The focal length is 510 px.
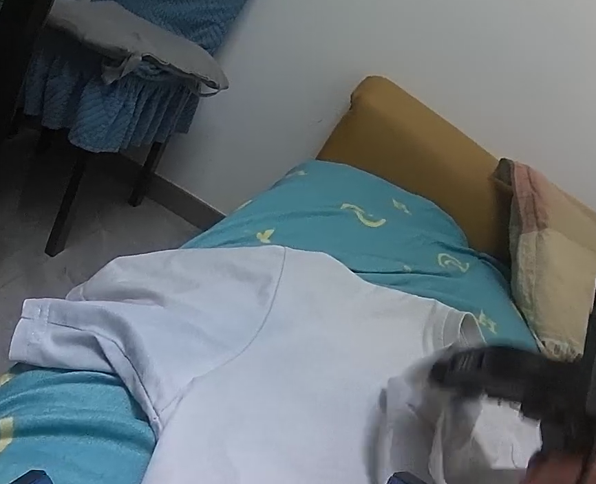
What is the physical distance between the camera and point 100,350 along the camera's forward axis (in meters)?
0.27

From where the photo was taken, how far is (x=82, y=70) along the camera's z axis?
772 millimetres

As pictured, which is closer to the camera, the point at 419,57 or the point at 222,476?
the point at 222,476

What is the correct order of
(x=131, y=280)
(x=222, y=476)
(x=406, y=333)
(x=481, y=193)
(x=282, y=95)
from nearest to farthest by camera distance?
(x=222, y=476), (x=131, y=280), (x=406, y=333), (x=481, y=193), (x=282, y=95)

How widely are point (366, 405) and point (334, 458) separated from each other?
67 mm

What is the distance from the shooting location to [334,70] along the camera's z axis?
1132 millimetres

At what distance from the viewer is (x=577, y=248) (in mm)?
874

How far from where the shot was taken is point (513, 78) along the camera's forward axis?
3.429 ft

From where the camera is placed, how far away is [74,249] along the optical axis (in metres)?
0.98

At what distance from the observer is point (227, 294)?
372 millimetres

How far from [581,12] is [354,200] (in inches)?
30.72

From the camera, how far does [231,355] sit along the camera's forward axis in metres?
0.31

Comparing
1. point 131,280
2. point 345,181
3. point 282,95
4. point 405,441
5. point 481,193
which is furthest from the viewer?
point 282,95

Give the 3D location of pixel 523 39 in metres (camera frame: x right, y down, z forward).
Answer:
(0.509, -0.474, 1.014)

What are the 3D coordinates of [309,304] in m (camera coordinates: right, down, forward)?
(0.009, 0.048, 0.394)

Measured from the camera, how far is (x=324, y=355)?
35.9 centimetres

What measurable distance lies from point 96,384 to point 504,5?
1.13 metres

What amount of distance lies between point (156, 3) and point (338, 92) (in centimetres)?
46.8

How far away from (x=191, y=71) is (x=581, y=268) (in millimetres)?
805

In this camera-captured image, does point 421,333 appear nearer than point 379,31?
Yes

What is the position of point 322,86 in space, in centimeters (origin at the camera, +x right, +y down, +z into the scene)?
(6.3, -35.9, 114.9)

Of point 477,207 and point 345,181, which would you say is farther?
point 477,207

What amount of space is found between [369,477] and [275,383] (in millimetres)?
82
